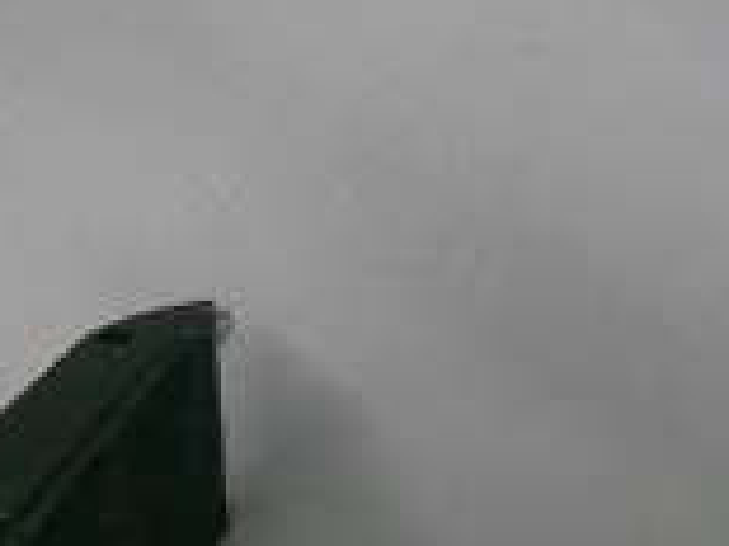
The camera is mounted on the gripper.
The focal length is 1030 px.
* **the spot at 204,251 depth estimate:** 0.121 m
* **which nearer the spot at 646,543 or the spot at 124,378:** the spot at 124,378
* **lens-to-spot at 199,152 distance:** 0.128 m
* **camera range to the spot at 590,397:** 0.106 m
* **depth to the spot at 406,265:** 0.117 m
